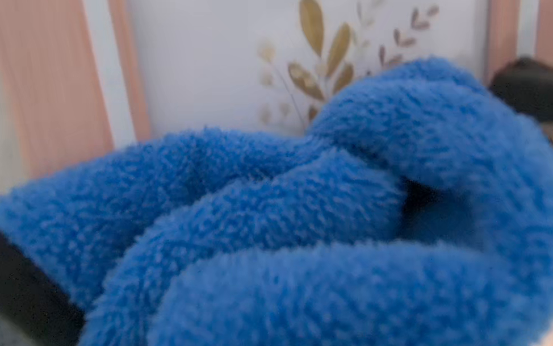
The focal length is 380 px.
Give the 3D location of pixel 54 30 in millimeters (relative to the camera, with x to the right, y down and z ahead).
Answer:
(-50, -30, 81)

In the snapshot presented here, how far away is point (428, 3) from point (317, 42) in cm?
3.3

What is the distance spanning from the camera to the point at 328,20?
9.9 centimetres

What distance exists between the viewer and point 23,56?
8.1 cm

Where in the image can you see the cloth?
[310,260]

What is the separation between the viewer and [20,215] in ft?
0.229

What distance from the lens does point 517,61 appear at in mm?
109

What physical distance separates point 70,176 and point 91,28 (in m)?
0.033

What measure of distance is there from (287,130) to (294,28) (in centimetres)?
2.5

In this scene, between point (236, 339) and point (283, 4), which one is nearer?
point (236, 339)

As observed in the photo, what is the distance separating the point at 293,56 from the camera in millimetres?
99

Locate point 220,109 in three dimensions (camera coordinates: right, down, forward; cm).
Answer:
(-1.5, -1.6, 9.9)

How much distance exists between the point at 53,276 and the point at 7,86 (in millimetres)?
43

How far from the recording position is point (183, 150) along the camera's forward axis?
79 mm

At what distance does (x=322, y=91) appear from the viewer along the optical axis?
0.343ft

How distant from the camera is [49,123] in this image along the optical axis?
0.086 meters
